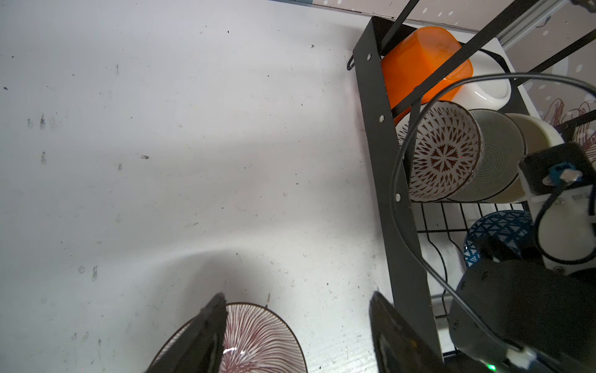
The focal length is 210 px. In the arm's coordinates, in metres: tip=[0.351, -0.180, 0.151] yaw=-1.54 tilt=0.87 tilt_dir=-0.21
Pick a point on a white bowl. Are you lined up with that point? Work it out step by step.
White bowl: at (484, 87)
Spot straight below the gripper: (257, 283)
Gap right in the image ≈ 0.307 m
Gap up in the image ≈ 0.246 m
Image right, in the arm's axes = (cos(yaw), sin(yaw)) = (cos(-1.54), sin(-1.54)) = (0.031, -1.000)
Image up, in the arm's axes = (-sin(yaw), cos(yaw)) = (1.000, 0.031)
Move = gap right × image right + gap up × image up = 0.307 × (0.031, -1.000) + 0.246 × (1.000, 0.031) = (0.256, -0.299) m
New position = tip + move = (0.351, -0.180) + (0.256, -0.299) = (0.607, -0.479) m
Distance to move = √(0.256² + (-0.299)²) = 0.394 m
Lined up (within 0.02 m)? 0.394 ≥ 0.02, so no
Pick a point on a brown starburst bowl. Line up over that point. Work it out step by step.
Brown starburst bowl: at (444, 155)
Spot straight below the gripper: (257, 283)
Gap right in the image ≈ 0.217 m
Gap up in the image ≈ 0.137 m
Image right, in the arm's axes = (cos(yaw), sin(yaw)) = (cos(-1.54), sin(-1.54)) = (0.031, -1.000)
Image up, in the arm's axes = (-sin(yaw), cos(yaw)) = (1.000, 0.031)
Move = gap right × image right + gap up × image up = 0.217 × (0.031, -1.000) + 0.137 × (1.000, 0.031) = (0.144, -0.213) m
New position = tip + move = (0.351, -0.180) + (0.144, -0.213) = (0.495, -0.393) m
Distance to move = √(0.144² + (-0.213)²) = 0.257 m
Lined up already (within 0.02 m)? 0.257 ≥ 0.02, so no
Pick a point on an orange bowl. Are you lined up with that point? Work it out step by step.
Orange bowl: at (419, 64)
Spot straight below the gripper: (257, 283)
Gap right in the image ≈ 0.166 m
Gap up in the image ≈ 0.226 m
Image right, in the arm's axes = (cos(yaw), sin(yaw)) = (cos(-1.54), sin(-1.54)) = (0.031, -1.000)
Image up, in the arm's axes = (-sin(yaw), cos(yaw)) = (1.000, 0.031)
Move = gap right × image right + gap up × image up = 0.166 × (0.031, -1.000) + 0.226 × (1.000, 0.031) = (0.231, -0.159) m
New position = tip + move = (0.351, -0.180) + (0.231, -0.159) = (0.582, -0.339) m
Distance to move = √(0.231² + (-0.159)²) = 0.280 m
Lined up (within 0.02 m)? 0.280 ≥ 0.02, so no
